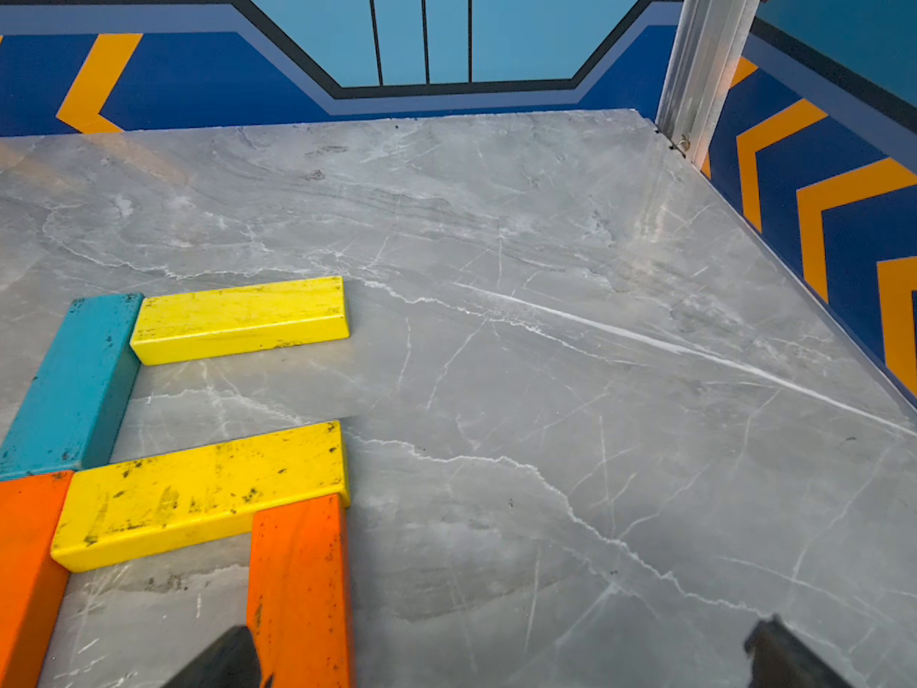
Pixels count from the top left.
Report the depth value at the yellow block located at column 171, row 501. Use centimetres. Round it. Looks like 17 cm.
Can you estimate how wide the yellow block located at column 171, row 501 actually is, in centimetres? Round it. Roughly 3 cm.
